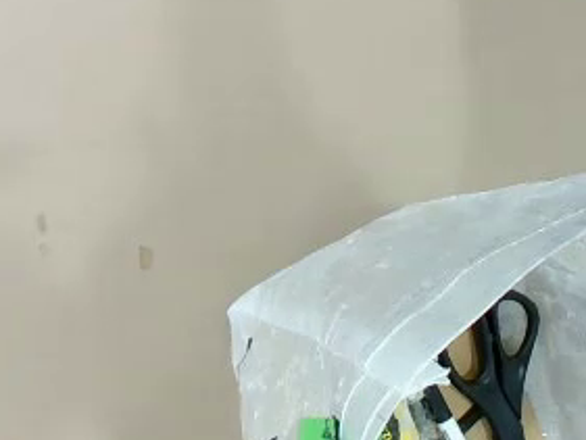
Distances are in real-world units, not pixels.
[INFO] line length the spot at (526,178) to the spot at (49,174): 29.6 centimetres
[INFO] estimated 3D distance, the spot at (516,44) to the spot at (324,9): 13.4 centimetres
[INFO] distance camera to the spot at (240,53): 43.2 centimetres
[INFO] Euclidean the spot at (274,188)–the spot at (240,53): 8.1 centimetres
